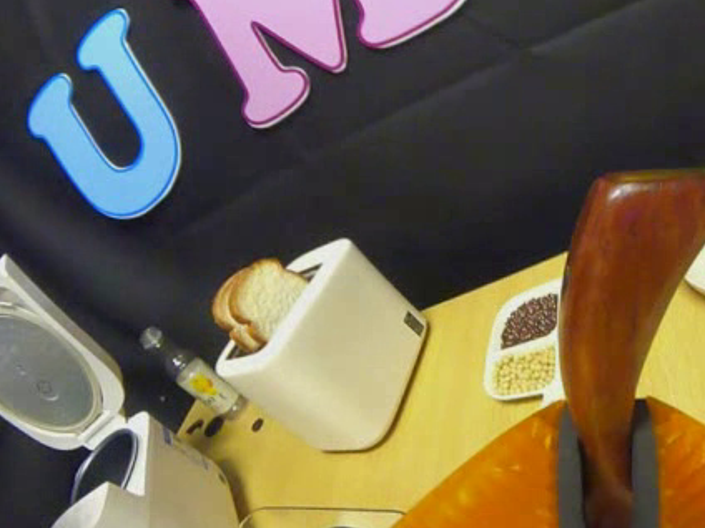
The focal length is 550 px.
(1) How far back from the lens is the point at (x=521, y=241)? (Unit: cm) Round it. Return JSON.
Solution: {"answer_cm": 71}
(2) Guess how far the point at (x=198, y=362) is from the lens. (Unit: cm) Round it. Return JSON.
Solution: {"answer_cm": 80}
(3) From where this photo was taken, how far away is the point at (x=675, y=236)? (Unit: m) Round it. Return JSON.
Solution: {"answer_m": 0.09}
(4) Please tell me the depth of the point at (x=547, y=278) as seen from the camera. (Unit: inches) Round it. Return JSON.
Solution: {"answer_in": 22}
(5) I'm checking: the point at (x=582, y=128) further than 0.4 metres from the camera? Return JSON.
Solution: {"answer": true}
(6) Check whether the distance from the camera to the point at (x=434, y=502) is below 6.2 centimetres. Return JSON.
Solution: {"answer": false}
